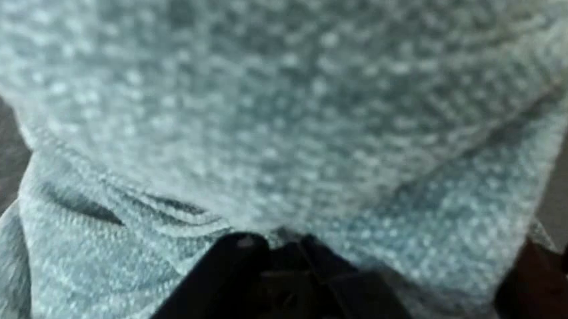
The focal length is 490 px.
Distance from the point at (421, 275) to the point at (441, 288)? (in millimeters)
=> 8 mm
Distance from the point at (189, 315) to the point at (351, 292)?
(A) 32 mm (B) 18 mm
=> A
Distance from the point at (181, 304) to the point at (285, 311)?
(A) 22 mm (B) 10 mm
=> A
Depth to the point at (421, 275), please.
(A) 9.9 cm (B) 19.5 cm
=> A
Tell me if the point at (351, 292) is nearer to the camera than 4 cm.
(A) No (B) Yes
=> A
